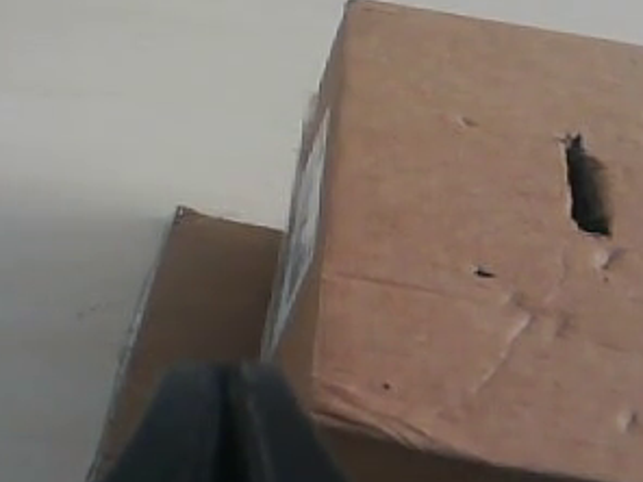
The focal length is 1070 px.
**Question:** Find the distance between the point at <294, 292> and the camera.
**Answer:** 27.6 cm

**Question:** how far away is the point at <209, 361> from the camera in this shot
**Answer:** 36.8 cm

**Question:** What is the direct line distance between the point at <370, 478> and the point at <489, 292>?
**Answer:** 5.8 cm

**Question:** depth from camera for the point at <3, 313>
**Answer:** 37.2 cm

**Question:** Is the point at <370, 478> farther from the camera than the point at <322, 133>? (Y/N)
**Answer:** N

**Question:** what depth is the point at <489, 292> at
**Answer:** 25.6 cm

